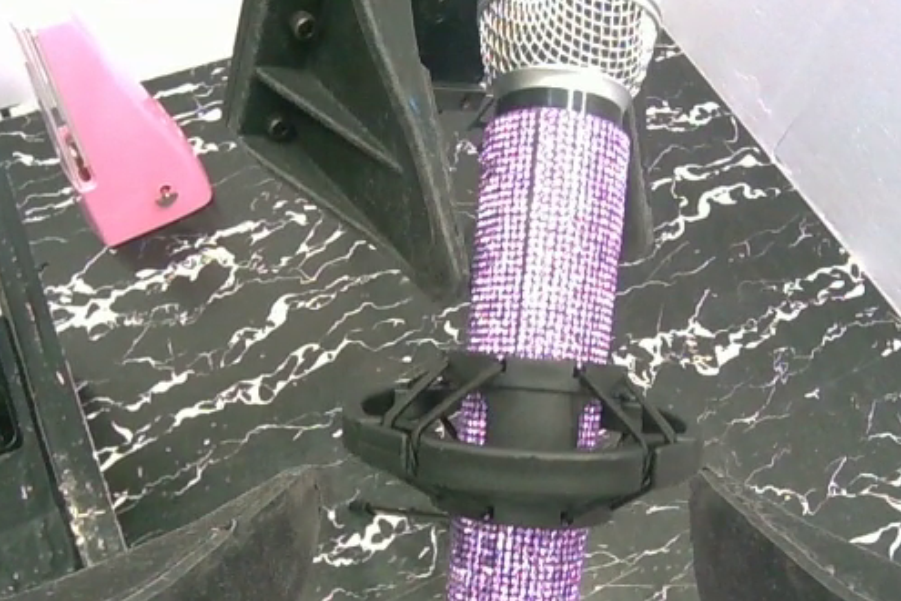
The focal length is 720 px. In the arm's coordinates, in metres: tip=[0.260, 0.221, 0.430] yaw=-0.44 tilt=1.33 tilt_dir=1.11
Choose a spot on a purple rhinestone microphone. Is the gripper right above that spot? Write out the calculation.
Purple rhinestone microphone: at (570, 19)
Spot straight below the gripper: (500, 491)
Gap right in the picture ≈ 0.013 m
Gap up in the picture ≈ 0.112 m
Picture right, in the arm's axes = (cos(yaw), sin(yaw)) = (cos(-0.44), sin(-0.44)) = (0.905, -0.426)
Picture up, in the arm's axes = (-sin(yaw), cos(yaw)) = (0.426, 0.905)
Move = gap right × picture right + gap up × picture up = 0.013 × (0.905, -0.426) + 0.112 × (0.426, 0.905) = (0.059, 0.096) m
Target = tip + move = (0.260, 0.221) + (0.059, 0.096) = (0.319, 0.317) m
Distance to move = √(0.059² + 0.096²) = 0.113 m
Lined up (within 0.02 m)? 0.113 ≥ 0.02, so no
